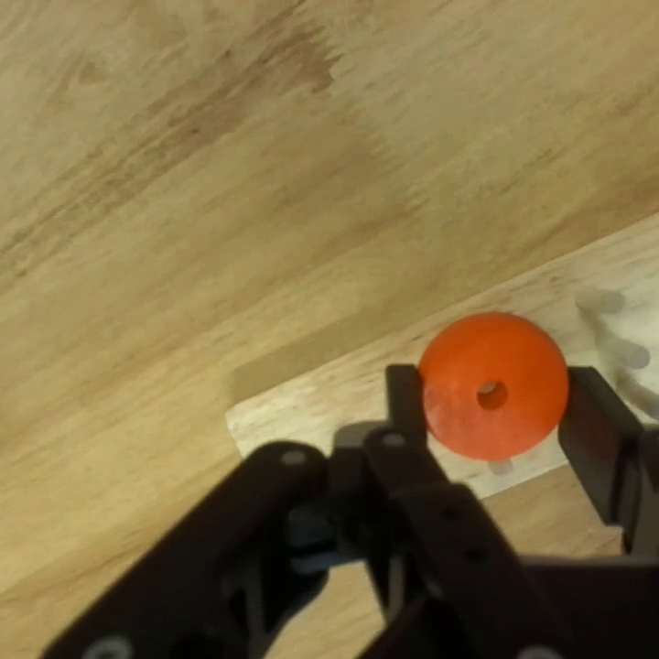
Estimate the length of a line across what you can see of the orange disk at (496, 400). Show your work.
True span ≈ 3.6 cm
Opposite edges: (485, 313), (505, 460)
Apparent span = √((505 - 485)² + (460 - 313)²) = 148 px
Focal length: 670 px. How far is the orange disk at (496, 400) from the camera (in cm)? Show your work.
Depth = focal length · true span / apparent span = 670 · 3.6 / 148 = 16.3 cm
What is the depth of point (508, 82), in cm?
19.1
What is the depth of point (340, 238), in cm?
19.9
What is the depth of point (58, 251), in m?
0.207
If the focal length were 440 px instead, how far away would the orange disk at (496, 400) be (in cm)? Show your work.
Depth = focal length · true span / apparent span = 440 · 3.6 / 148 = 10.7 cm
